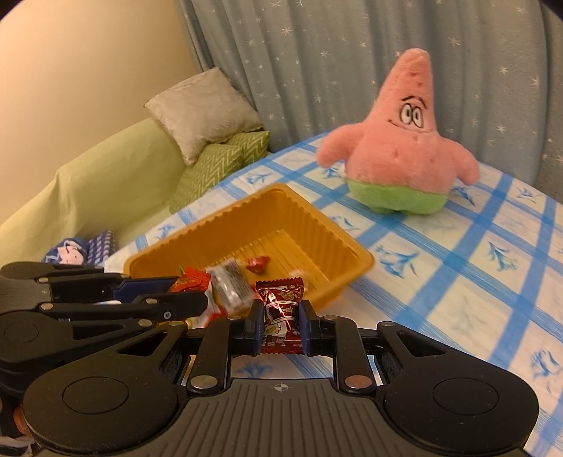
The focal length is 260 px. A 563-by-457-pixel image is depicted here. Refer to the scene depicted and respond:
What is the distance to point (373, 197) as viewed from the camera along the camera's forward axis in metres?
0.348

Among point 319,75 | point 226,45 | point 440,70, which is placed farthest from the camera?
point 226,45

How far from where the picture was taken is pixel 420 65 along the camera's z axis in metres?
0.249

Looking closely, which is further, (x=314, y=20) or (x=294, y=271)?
(x=314, y=20)

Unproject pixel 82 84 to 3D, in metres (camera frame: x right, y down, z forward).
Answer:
(-1.055, -0.843, 0.899)

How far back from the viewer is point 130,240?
110.2cm

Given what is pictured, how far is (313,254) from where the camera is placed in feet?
1.126

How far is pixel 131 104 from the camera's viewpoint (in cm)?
112.4

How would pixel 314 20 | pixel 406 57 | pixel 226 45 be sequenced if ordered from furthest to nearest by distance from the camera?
1. pixel 226 45
2. pixel 314 20
3. pixel 406 57

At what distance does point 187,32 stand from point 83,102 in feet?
2.240

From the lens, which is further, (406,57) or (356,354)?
(406,57)

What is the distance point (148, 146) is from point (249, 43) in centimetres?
65.9

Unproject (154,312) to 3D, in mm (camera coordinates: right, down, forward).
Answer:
(-70, 38, 130)

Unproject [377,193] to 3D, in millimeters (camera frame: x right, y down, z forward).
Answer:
(131, -68, 336)

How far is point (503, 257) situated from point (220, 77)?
1.364m

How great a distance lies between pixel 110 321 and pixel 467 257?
0.378 m

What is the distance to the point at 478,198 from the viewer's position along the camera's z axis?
364 mm

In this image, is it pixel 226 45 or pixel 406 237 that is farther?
pixel 226 45

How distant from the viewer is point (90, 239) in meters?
1.048

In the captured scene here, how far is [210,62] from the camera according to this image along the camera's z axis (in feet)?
3.776

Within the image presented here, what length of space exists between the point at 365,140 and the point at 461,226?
19.4cm

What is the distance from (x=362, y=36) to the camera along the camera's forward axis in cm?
50.5

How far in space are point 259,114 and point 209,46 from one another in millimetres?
526
